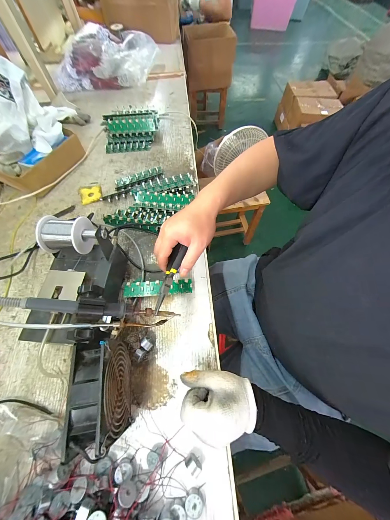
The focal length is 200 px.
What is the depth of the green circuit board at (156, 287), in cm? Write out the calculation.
Edges: (123, 290), (192, 286)
Real span ~ 14.3 cm
Span in the image = sqrt((192 - 123)**2 + (290 - 286)**2) = 69 px
Distance from the camera = focal length * real span / span in the image = 200 * 14.3 / 69 = 41.4 cm
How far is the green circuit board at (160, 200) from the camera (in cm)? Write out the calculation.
Edges: (134, 196), (193, 199)
Real span ~ 15.2 cm
Span in the image = sqrt((193 - 134)**2 + (199 - 196)**2) = 59 px
Distance from the camera = focal length * real span / span in the image = 200 * 15.2 / 59 = 51.5 cm
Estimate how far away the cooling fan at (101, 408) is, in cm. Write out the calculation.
Edges: (102, 340), (95, 463)
Real span ~ 17.7 cm
Span in the image = sqrt((102 - 95)**2 + (463 - 340)**2) = 123 px
Distance from the camera = focal length * real span / span in the image = 200 * 17.7 / 123 = 28.8 cm
